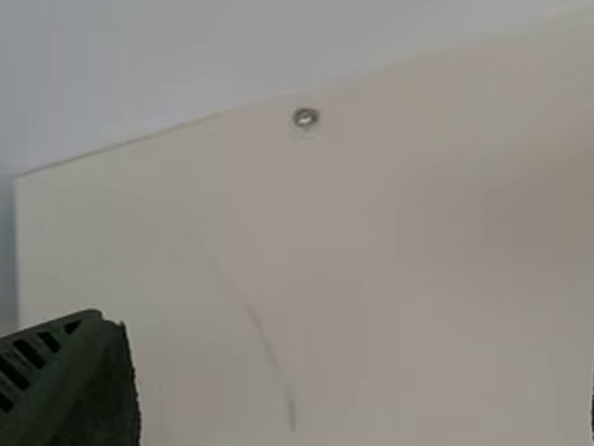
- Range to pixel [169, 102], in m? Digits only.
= 0.458
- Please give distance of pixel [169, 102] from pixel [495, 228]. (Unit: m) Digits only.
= 0.194
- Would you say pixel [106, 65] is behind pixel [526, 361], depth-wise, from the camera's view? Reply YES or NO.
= YES
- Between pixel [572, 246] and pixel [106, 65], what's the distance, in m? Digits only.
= 0.256
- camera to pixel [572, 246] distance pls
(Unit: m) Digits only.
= 0.380
